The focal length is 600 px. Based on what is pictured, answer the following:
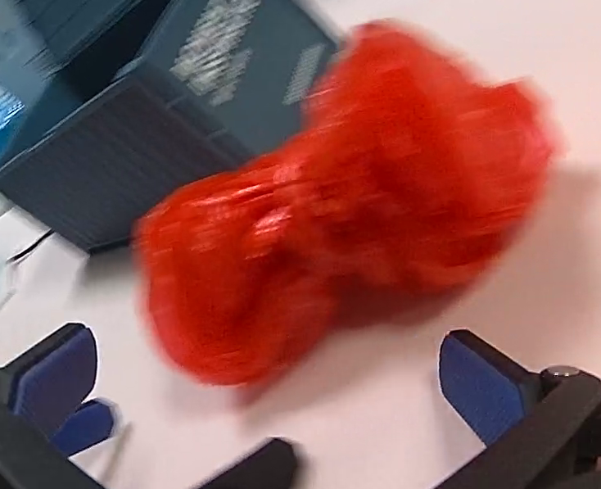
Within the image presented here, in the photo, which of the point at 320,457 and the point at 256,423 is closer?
the point at 320,457

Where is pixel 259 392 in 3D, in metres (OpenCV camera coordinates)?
(-0.015, 0.055, 0.221)

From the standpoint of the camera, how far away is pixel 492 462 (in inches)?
2.80

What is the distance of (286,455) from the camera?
182mm

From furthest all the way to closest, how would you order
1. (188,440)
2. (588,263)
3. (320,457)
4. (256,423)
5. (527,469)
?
(188,440) → (256,423) → (320,457) → (588,263) → (527,469)

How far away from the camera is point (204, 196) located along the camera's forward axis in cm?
19.1

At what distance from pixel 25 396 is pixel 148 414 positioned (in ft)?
0.56

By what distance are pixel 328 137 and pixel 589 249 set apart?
0.08 meters

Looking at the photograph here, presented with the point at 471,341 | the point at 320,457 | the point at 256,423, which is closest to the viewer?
the point at 471,341

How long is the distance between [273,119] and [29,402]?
201 millimetres

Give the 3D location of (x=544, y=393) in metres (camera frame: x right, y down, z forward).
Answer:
(0.042, 0.026, 0.098)

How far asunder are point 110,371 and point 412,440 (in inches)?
7.60

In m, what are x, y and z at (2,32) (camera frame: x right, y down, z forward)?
(-0.400, -0.279, 0.712)

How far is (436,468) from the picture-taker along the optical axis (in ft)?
0.51

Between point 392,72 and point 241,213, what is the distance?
0.07 meters

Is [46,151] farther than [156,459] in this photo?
Yes

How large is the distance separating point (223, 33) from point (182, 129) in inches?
2.02

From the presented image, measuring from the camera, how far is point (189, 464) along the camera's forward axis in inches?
8.82

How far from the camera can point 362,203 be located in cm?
16.0

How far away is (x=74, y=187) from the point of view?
0.33 meters

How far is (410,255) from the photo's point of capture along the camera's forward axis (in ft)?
0.55

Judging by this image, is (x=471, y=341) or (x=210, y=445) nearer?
(x=471, y=341)

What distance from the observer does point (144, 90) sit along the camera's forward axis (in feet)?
0.77
